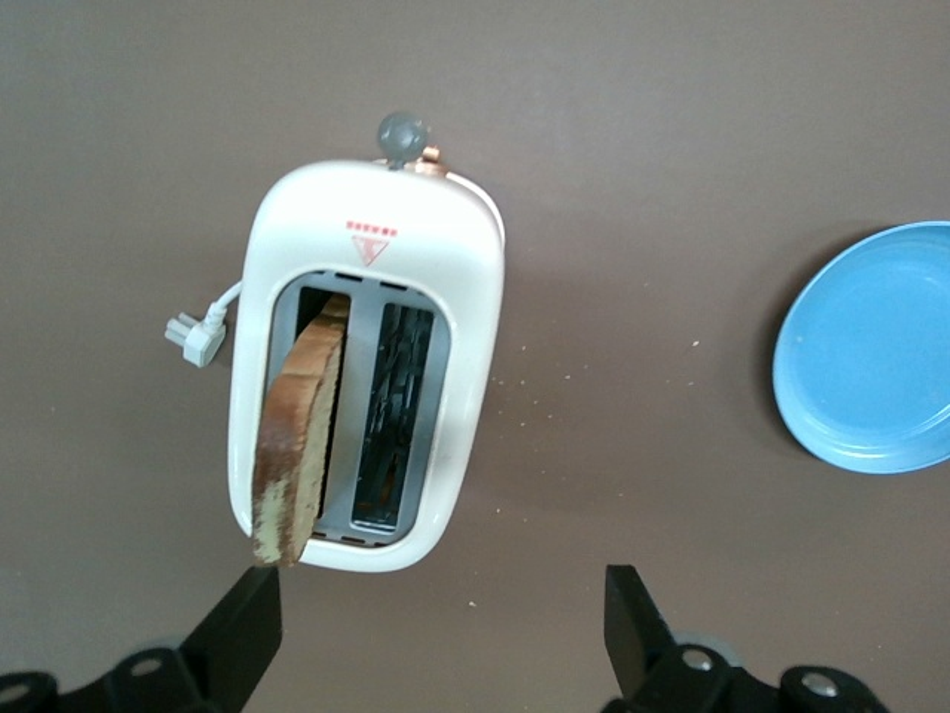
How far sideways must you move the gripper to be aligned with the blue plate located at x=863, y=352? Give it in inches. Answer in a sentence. Compared with the fingertips, the blue plate located at x=863, y=352 sits off to the side by 12.3 in right.
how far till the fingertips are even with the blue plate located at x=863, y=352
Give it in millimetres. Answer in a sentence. Looking down the gripper's axis, the fingertips are behind the blue plate located at x=863, y=352 by 290 mm.
